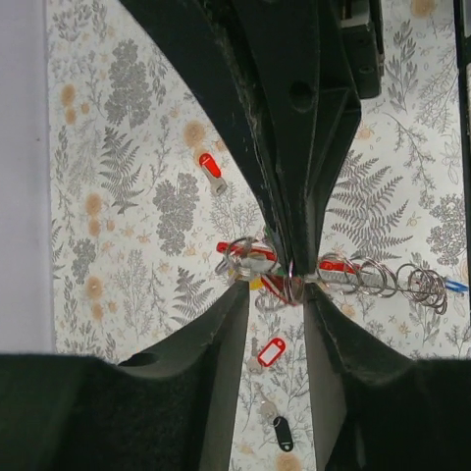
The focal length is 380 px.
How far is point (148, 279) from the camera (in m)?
0.615
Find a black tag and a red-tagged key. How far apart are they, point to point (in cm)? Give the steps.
Black tag: at (283, 431), depth ≈ 51.3 cm
Red-tagged key: at (272, 352), depth ≈ 52.2 cm
Gap across the image ≈ 10.5 cm
Depth gap = 52.2 − 51.3 = 0.9 cm
Straight-line distance = √(gap across the image² + depth gap²) = √(10.5² + 0.9²) = 10.5 cm
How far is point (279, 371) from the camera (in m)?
0.520
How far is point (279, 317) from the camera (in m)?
0.521
